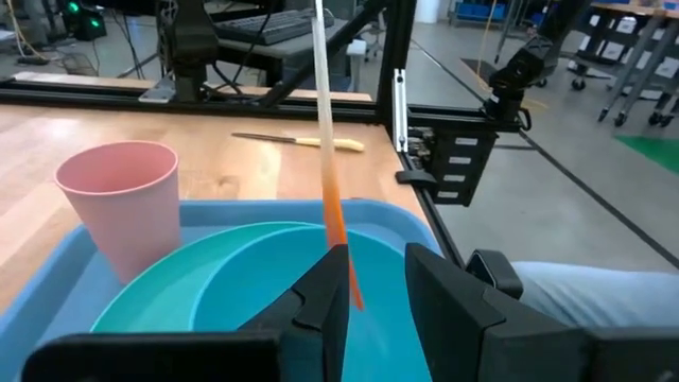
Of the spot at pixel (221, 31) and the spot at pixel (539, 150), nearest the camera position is the spot at pixel (221, 31).
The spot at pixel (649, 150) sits 3.0 meters from the camera.
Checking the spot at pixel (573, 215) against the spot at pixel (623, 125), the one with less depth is the spot at pixel (573, 215).
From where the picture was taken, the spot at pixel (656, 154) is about 2.9 meters away.
